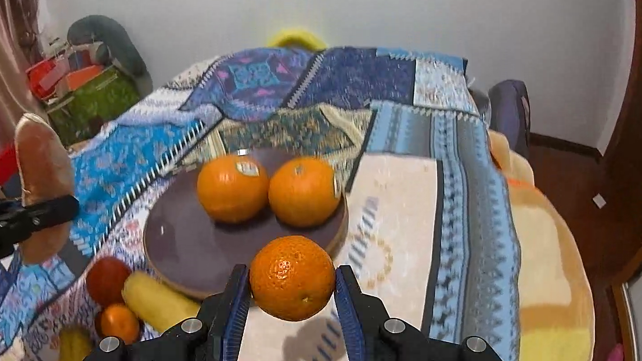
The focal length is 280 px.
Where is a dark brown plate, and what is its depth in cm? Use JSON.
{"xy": [194, 252], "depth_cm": 24.0}
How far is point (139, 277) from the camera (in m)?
0.204
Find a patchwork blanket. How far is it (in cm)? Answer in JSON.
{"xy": [431, 242], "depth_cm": 21.7}
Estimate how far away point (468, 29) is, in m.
0.891
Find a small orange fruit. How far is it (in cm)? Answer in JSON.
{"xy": [291, 274], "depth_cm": 10.6}
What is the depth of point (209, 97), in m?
0.448
